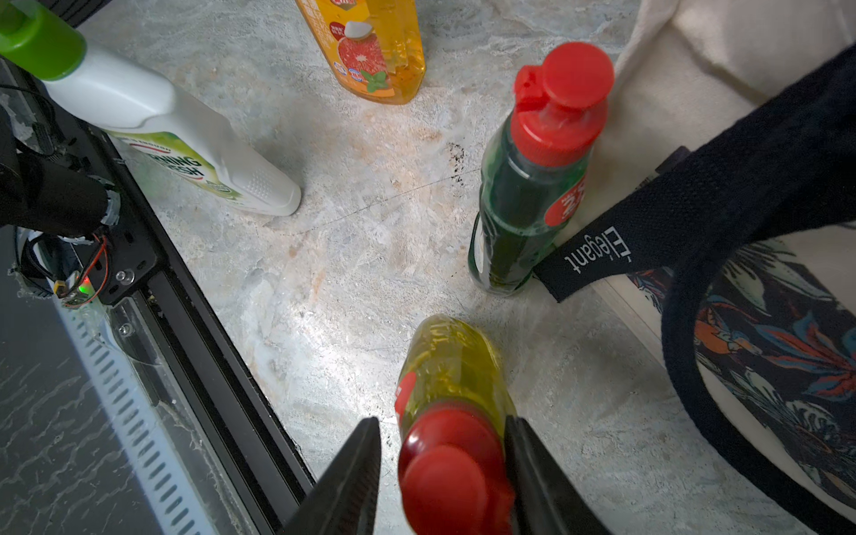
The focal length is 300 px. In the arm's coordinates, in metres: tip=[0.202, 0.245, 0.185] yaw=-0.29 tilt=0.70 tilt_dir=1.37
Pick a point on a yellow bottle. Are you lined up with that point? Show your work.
Yellow bottle: pixel (367, 32)
Where the gripper would land if lowered vertically: (438, 436)
Error right in the picture ≈ -0.065 m
Error up in the picture ≈ 0.254 m
Picture right, in the arm's axes = (cos(yaw), sin(yaw)) = (cos(-0.29), sin(-0.29)) = (0.958, -0.286)
Picture up, in the arm's axes = (-sin(yaw), cos(yaw)) = (0.286, 0.958)
Move = error right · picture right + error up · picture up = -0.065 · (0.958, -0.286) + 0.254 · (0.286, 0.958) = (0.010, 0.262) m
Goal = tip + move = (0.202, 0.245) + (0.010, 0.262) = (0.212, 0.507) m
Length of the move = √(0.010² + 0.262²) = 0.262 m
Lined up (within 0.02 m)? 0.262 ≥ 0.02, so no
